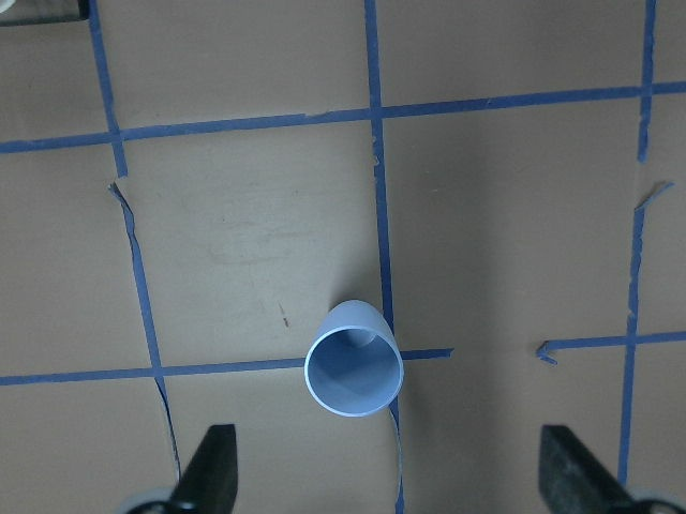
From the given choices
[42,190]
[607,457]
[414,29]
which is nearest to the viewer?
[414,29]

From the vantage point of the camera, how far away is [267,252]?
483 millimetres

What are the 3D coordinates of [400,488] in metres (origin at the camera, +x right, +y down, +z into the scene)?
(0.059, 0.251, 0.543)

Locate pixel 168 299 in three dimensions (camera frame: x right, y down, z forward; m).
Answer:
(-0.177, 0.040, 0.496)

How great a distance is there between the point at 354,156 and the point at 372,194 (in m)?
0.039

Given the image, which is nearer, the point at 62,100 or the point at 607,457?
the point at 62,100

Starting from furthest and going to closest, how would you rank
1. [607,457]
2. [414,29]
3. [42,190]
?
1. [607,457]
2. [42,190]
3. [414,29]

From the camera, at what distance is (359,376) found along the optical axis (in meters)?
0.458

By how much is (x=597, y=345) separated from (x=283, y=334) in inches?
12.43

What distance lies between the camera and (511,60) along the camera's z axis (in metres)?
0.438

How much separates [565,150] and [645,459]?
0.344 m

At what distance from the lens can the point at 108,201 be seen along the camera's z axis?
0.474m

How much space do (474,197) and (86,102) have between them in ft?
1.206

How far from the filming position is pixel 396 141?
0.456 meters

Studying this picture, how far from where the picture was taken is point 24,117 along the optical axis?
1.497 ft

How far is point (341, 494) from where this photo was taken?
1.791 ft

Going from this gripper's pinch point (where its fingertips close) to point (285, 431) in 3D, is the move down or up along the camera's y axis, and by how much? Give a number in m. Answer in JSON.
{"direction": "down", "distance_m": 0.126}

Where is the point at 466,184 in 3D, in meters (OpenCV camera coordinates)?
(0.113, -0.069, 0.464)

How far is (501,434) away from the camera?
0.524m

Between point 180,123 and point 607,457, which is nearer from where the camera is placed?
point 180,123

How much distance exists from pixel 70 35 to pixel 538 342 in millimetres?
524

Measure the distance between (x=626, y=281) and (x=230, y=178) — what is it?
39.3 cm

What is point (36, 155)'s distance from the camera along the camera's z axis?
0.465 metres

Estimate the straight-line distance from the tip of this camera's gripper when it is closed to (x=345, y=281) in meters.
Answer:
0.331

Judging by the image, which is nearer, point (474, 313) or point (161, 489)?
point (474, 313)

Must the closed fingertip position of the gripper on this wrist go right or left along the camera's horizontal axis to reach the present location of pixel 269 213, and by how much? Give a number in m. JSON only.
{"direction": "left", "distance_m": 0.085}

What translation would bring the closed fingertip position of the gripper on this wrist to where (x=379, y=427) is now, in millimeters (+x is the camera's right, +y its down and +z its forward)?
(24, 121, 366)
